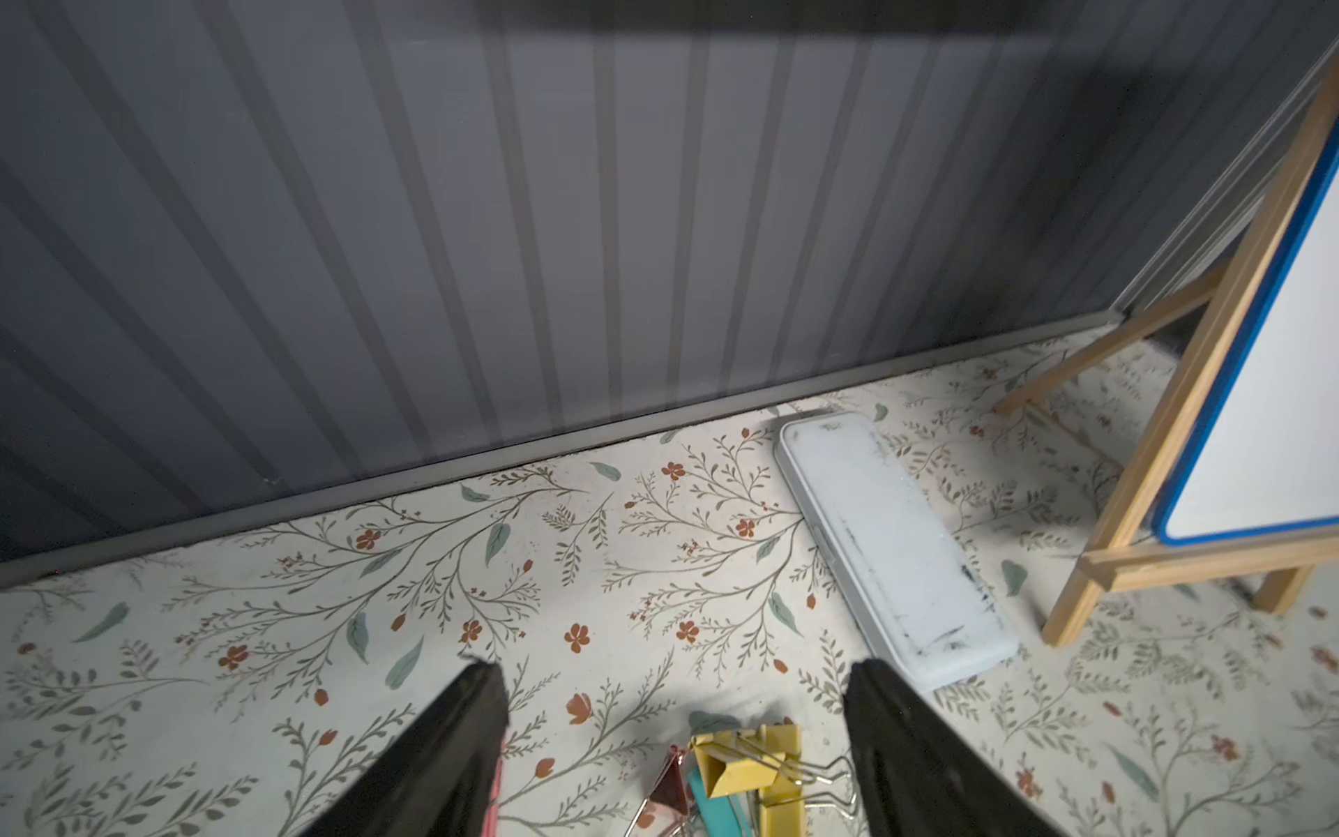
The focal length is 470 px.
To grasp the flat grey lidded case located at <890, 552>, the gripper must open about 3.6 inches.
Looking through the camera, the flat grey lidded case located at <890, 552> is about 13.0 inches away.
